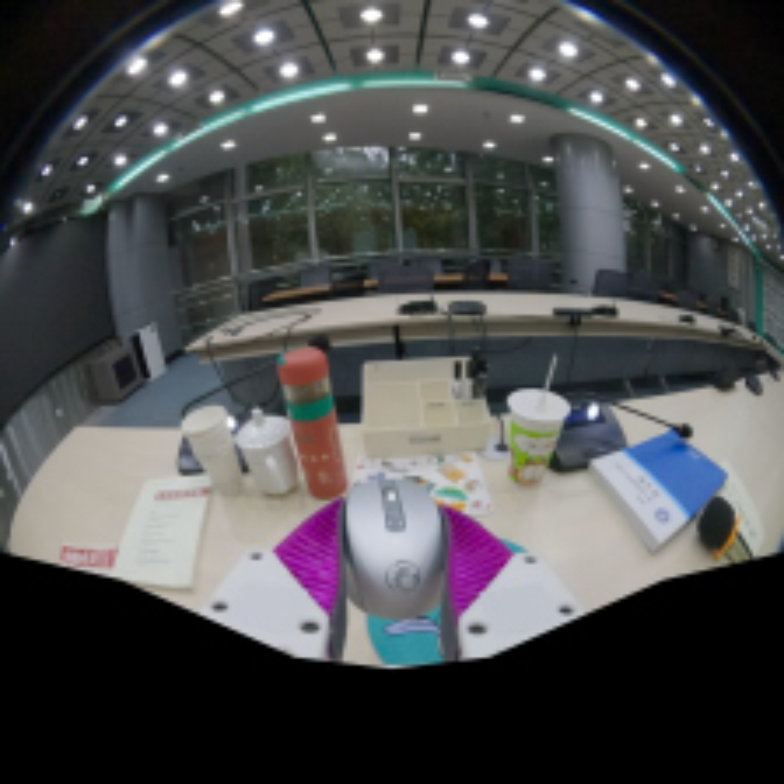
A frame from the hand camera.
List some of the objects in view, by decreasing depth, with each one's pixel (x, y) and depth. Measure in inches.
1. beige desk organizer: [411, 407], 21.6 in
2. colorful patterned paper: [453, 477], 18.5 in
3. white lidded mug: [264, 442], 15.7 in
4. white paper cup: [211, 442], 15.6 in
5. white paper cup: [537, 418], 14.5 in
6. red thermos bottle: [302, 372], 14.3 in
7. cream notebook: [159, 540], 12.6 in
8. teal mouse pad: [397, 642], 9.1 in

